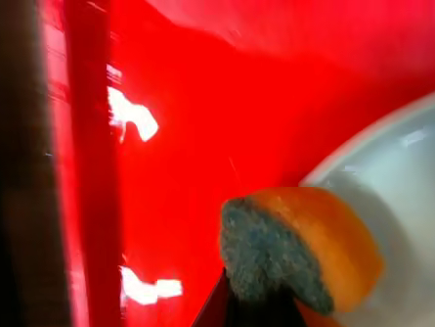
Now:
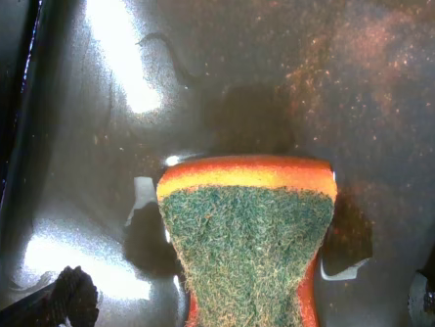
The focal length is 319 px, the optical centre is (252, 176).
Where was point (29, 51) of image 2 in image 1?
out of view
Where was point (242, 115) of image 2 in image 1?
out of view
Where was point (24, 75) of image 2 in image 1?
out of view
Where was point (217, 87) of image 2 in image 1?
out of view
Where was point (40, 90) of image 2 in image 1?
out of view
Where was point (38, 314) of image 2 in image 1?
on the gripper
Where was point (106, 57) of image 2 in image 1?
out of view
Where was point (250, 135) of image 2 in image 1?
out of view
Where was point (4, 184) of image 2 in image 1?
out of view
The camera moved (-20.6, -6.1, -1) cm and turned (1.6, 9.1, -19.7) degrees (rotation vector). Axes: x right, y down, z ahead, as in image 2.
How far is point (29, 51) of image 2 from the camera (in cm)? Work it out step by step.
Same point in image 1: out of view, so can't triangulate
Estimated depth ≈ 11.0 cm
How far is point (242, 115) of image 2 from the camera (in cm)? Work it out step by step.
Same point in image 1: out of view, so can't triangulate
Estimated depth ≈ 11.3 cm
